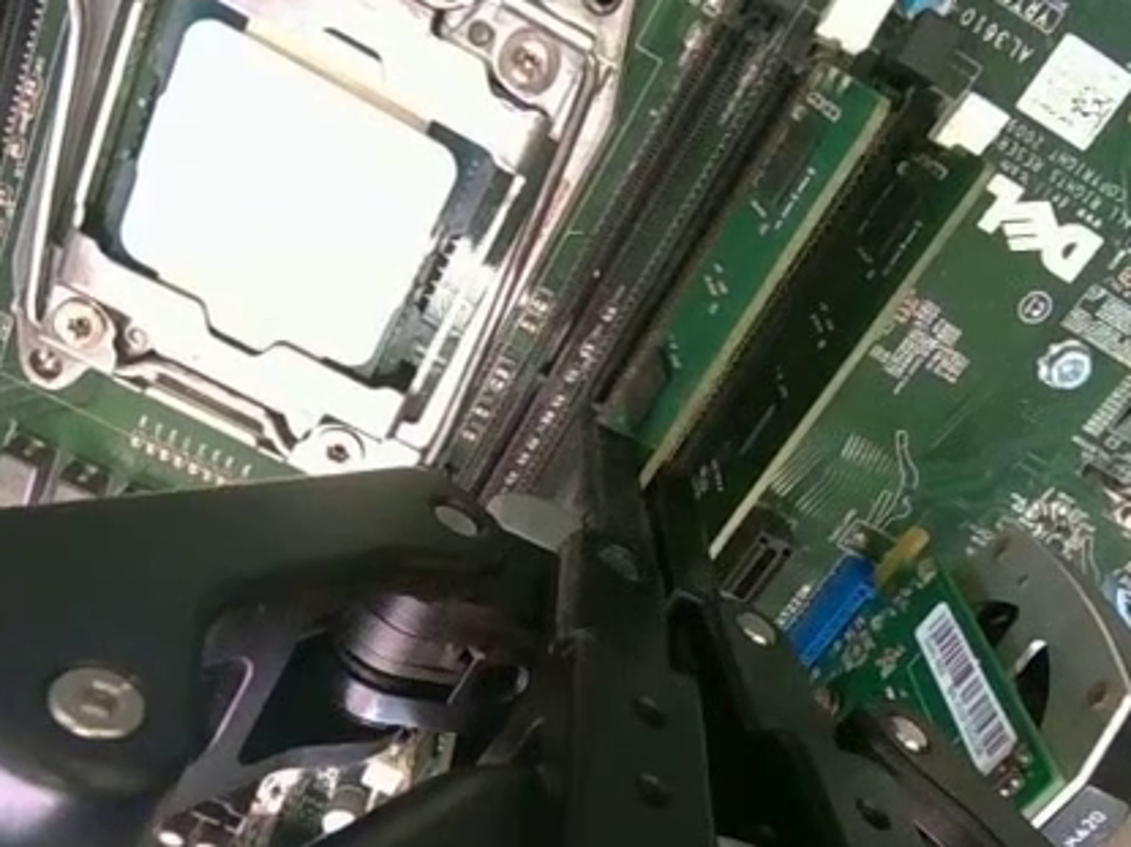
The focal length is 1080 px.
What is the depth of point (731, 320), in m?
0.155
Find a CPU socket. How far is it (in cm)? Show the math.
Location: (320, 162)
Endpoints: (48, 133), (554, 232)
Apparent size = √((554 − 48)² + (232 − 133)²) = 516 px
Actual size ≈ 7.8 cm
Distance = focal length × actual size / apparent size = 1080 × 7.8 / 516 = 16.3 cm
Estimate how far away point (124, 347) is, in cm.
17.9
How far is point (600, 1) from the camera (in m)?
0.152
